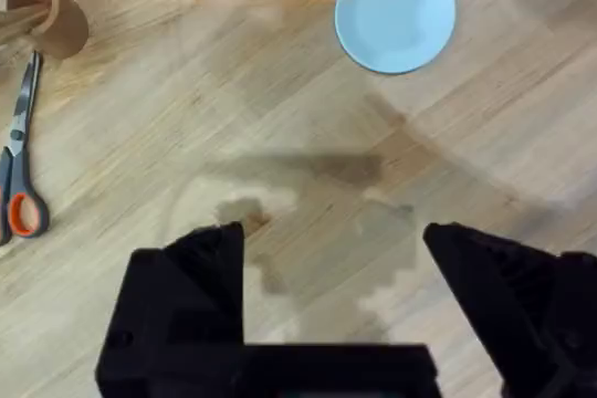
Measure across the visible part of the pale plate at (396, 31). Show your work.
Actual size ≈ 10.7 cm
Edges: (337, 37), (450, 37)
Size in the image = 450 - 337 = 113 px
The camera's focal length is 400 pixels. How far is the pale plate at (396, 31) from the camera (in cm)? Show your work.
Depth = focal length · actual size / size in the image = 400 · 10.7 / 113 = 37.9 cm
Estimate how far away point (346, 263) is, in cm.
40.3
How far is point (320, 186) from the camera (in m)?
0.406
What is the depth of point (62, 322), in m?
0.426
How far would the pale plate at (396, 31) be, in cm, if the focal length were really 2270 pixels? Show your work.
Depth = focal length · actual size / size in the image = 2270 · 10.7 / 113 = 214.9 cm
